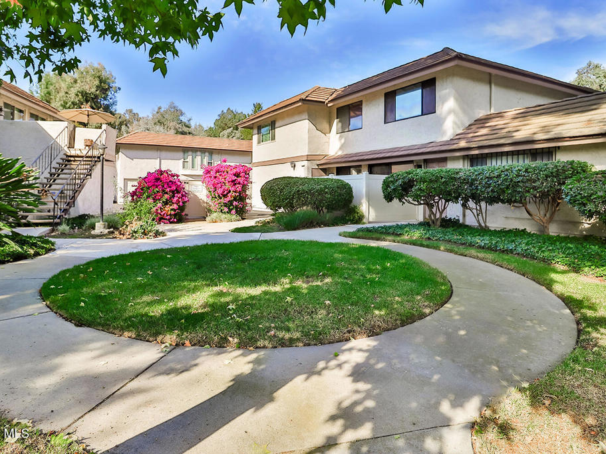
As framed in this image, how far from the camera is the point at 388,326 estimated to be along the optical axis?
3896 millimetres

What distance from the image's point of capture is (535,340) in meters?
3.66

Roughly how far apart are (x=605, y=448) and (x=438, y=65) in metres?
13.0

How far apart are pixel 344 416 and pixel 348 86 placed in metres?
18.0

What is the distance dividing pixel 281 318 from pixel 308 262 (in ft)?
8.23

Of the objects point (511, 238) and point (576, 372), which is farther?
point (511, 238)

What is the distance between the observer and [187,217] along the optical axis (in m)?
17.9

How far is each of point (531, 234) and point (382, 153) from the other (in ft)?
23.5

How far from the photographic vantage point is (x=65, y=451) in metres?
1.88

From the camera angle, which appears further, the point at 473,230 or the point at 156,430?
the point at 473,230

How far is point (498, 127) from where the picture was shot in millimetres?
12220

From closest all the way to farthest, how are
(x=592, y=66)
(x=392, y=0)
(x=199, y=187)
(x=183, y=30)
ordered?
(x=392, y=0) < (x=183, y=30) < (x=199, y=187) < (x=592, y=66)

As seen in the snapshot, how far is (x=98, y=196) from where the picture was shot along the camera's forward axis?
16.6 metres

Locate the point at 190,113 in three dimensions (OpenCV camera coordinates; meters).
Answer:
(-17.43, -17.50, 57.00)

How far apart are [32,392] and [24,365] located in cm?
48

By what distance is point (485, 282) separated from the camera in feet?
18.9

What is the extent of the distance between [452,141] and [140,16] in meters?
11.8

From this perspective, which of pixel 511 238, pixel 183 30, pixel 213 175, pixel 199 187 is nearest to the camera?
pixel 183 30

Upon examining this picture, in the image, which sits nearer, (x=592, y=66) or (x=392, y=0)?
(x=392, y=0)

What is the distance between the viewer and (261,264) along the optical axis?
246 inches

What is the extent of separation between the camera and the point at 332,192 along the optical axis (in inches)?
547

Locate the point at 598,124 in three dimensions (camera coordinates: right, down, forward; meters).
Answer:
(7.32, -2.54, 9.44)

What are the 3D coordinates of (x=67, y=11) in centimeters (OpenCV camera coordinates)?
(-204, -186, 315)
